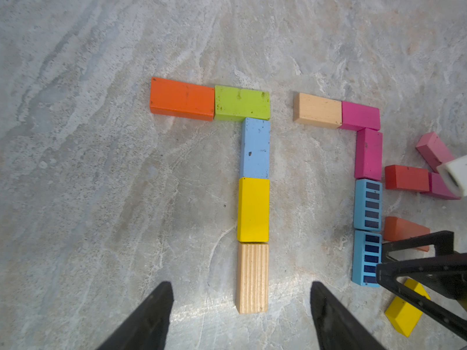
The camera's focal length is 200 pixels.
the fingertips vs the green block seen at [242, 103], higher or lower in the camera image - lower
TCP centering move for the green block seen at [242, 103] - right 0.0 centimeters, up 6.0 centimeters
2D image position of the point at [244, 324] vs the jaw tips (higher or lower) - lower
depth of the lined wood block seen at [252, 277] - 19.1 centimeters
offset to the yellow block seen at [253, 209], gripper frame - right 1.2 centimeters, down 2.8 centimeters, forward 10.2 centimeters
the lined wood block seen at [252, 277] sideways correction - right 1.0 centimeters
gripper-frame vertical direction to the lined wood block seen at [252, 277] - down
